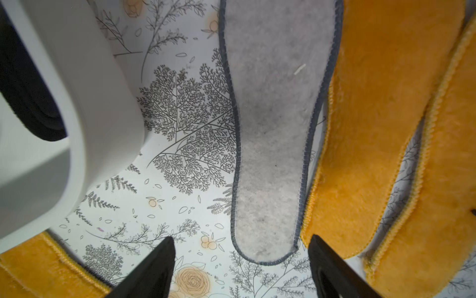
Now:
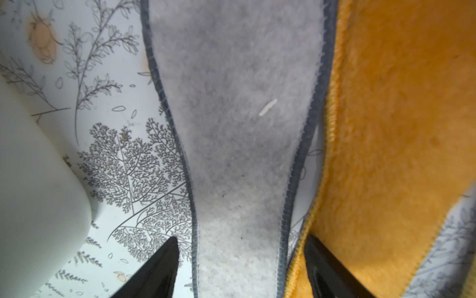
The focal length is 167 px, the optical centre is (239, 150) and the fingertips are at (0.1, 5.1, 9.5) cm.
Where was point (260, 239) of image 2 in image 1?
[289, 166]
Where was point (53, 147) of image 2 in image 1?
[124, 80]
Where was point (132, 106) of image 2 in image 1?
[191, 53]
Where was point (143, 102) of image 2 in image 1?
[201, 51]
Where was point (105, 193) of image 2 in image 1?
[155, 123]
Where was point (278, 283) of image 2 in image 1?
[300, 204]
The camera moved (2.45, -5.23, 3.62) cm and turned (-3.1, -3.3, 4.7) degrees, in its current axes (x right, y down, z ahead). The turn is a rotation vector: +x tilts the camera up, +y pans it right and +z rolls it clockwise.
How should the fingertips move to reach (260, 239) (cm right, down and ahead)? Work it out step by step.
In image 1: (289, 166)
Lens distortion: small
Without the rotation = (289, 166) rotated by (3.1, 3.3, -4.7) degrees = (300, 153)
Parallax in y = 153 − 239 = -86 px
Pixels from centre = 153 − 150 = 3 px
Depth = (focal length × move down − pixels from centre × move ahead) ÷ parallax = (167 × (-5.23) − 3 × 3.62) ÷ (-86) = (-873.41 − 10.86) ÷ (-86) = -884.27 ÷ (-86) = 10.3 cm
Right of the camera ≈ 1.3 cm
Down from the camera ≈ 5.1 cm
From the fingertips = (right, down, depth) − fingertips = (1.3, 5.1, 10.3) − (0.1, 5.1, 9.5) = (1.2, 0.0, 0.8) cm
If I closed now, would that point be between the fingertips? maybe
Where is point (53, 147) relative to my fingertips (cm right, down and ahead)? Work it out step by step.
In image 1: (124, 80)
Lens distortion: small
Without the rotation = (124, 80) rotated by (3.1, 3.3, -4.7) degrees = (130, 81)
Parallax in x = 130 − 53 = 77 px
Pixels from centre = 130 − 239 = -109 px
Depth = (focal length × move right − pixels from centre × move ahead) ÷ parallax = (167 × 2.45 − (-109) × 3.62) ÷ 77 = (409.15 − (-394.58)) ÷ 77 = 803.73 ÷ 77 = 10.4 cm
Right of the camera = (x − centre x) × depth ÷ focal length = (53 − 239) × 10.4 ÷ 167 = -11.6 cm
Down from the camera = (y − centre y) × depth ÷ focal length = (147 − 150) × 10.4 ÷ 167 = -0.2 cm
From the fingertips = (right, down, depth) − fingertips = (-11.6, -0.2, 10.4) − (0.1, 5.1, 9.5) = (-11.7, -5.3, 0.9) cm
If I closed now, would that point be between the fingertips? no
